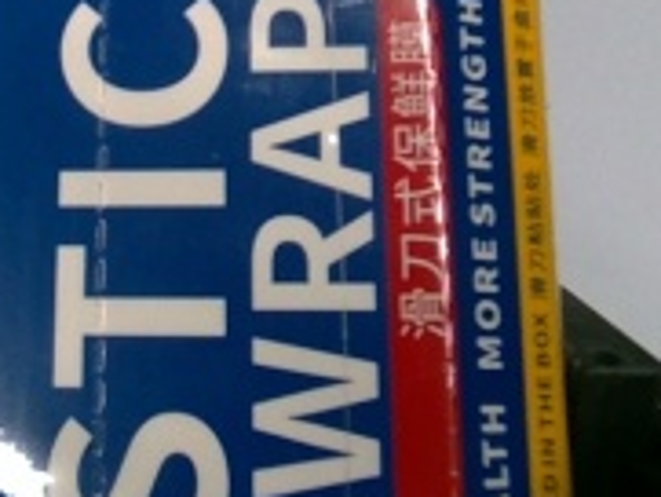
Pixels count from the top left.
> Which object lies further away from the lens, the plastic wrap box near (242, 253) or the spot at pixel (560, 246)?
The farther one is the spot at pixel (560, 246).
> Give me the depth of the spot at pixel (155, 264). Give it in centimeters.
I'd say 6.5 centimeters.
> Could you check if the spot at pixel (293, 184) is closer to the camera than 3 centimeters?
Nope
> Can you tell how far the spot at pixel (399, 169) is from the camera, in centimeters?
Estimated at 7.0 centimeters.
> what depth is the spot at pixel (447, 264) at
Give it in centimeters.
Estimated at 7.0 centimeters.
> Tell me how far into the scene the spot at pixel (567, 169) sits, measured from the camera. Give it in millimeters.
Maybe 282 millimeters.
